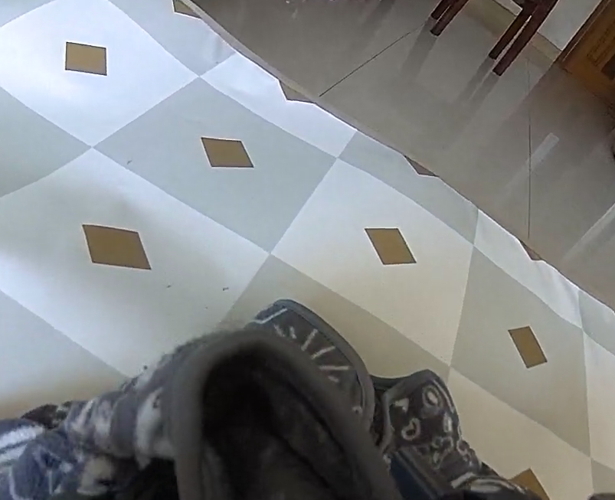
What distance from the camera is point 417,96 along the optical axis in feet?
5.735

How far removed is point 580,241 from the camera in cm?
165.5

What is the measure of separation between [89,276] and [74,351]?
6.0cm

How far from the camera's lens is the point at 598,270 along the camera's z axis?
1.576 meters

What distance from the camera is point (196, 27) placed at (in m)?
0.623

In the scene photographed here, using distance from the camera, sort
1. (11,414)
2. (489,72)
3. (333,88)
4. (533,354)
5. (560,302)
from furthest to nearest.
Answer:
(489,72), (333,88), (560,302), (533,354), (11,414)

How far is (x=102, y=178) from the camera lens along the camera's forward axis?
0.413m

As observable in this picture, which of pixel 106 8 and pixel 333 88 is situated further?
pixel 333 88

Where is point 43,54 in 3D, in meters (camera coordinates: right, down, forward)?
(-0.242, -0.190, 0.471)

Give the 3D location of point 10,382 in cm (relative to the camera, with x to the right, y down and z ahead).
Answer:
(-14.2, 6.0, 24.1)

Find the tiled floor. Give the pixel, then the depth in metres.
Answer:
(467,56), 2.440 metres

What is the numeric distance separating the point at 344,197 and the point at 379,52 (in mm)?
1488

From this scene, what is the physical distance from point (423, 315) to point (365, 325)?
67mm

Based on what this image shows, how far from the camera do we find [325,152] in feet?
1.909

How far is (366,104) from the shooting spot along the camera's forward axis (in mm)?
1497

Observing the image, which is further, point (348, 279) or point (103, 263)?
point (348, 279)

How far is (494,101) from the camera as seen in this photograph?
7.156 feet

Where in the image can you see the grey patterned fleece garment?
(275, 415)
